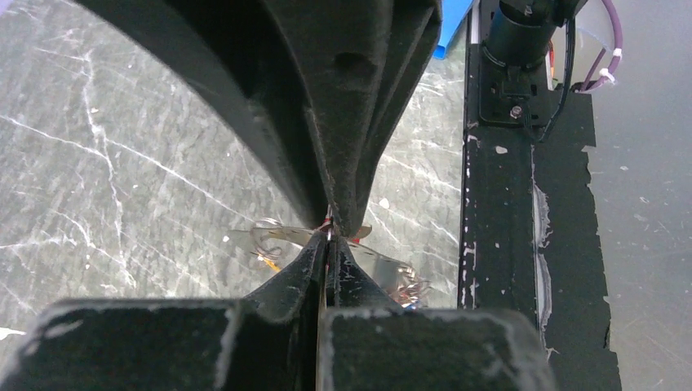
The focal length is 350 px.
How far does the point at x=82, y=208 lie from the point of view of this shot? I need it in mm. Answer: Depth: 381 millimeters.
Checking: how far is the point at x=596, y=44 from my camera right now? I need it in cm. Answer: About 39.3 centimeters.
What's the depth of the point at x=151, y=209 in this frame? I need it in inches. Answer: Approximately 14.6 inches.
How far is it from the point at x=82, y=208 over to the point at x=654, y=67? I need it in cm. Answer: Roughly 63.7 centimeters.
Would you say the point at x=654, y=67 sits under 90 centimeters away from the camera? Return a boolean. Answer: True
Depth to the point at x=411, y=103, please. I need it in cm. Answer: Looks like 39.2 centimeters.
